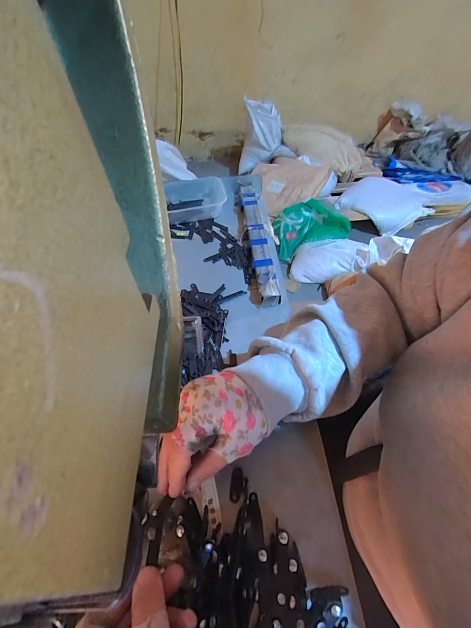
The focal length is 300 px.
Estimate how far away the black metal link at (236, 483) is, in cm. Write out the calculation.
Edge pixels: (239, 467), (234, 503)
True size ≈ 3.5 cm
Size in the image = √((239 − 234)² + (503 − 467)²) = 36 px
Depth = focal length × true size ÷ size in the image = 300 × 3.5 ÷ 36 = 29.2 cm
